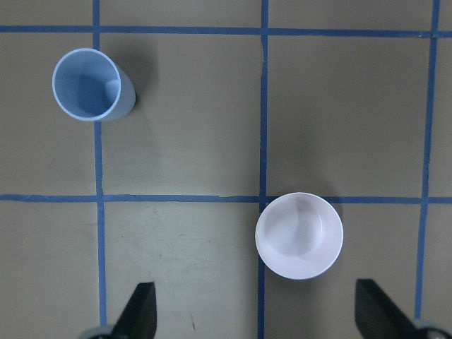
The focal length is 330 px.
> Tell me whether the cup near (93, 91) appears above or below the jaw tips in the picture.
In the picture, the cup near (93, 91) is above the jaw tips.
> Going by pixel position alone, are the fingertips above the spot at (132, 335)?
Yes.
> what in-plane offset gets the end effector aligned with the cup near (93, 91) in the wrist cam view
Centering the claw on the cup near (93, 91) means moving it 0.204 m left and 0.137 m up.
